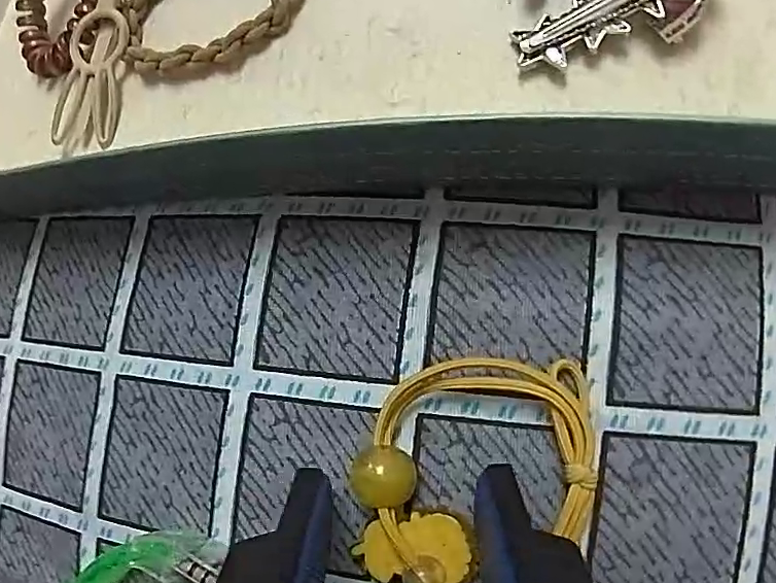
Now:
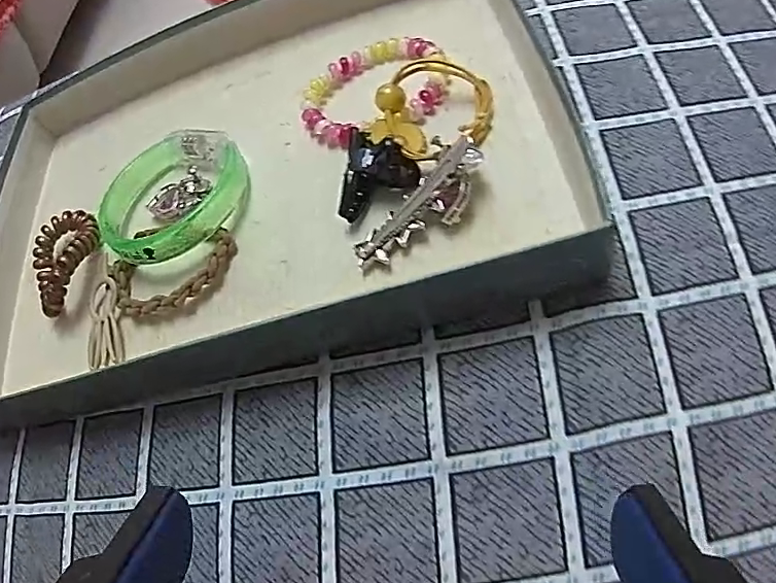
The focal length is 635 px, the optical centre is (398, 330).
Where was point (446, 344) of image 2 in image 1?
[634, 222]
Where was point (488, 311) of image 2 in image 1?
[703, 191]
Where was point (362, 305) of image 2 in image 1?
[545, 133]
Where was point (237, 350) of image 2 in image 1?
[301, 159]
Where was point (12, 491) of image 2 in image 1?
out of view
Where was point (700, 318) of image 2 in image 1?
out of view
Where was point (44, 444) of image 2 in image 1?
out of view
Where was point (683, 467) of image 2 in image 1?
out of view
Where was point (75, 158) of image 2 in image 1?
out of view
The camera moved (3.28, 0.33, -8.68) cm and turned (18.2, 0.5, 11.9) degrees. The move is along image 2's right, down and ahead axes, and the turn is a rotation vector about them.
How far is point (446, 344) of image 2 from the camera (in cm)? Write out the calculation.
Match in image 1: (634, 222)
Lens distortion: too large to triangulate
Depth: about 22.2 cm
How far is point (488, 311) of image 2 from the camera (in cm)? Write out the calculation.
Match in image 1: (703, 191)
Lens distortion: too large to triangulate
Depth: about 22.3 cm
